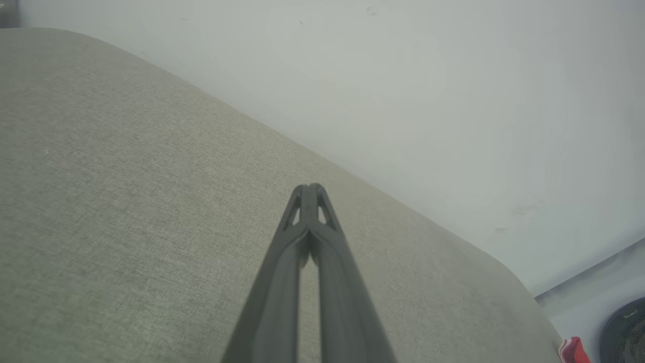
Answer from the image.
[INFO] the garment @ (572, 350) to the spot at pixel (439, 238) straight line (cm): 29.1
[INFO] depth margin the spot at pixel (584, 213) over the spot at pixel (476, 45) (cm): 23.2
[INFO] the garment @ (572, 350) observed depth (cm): 39.7
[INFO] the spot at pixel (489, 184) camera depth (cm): 71.7
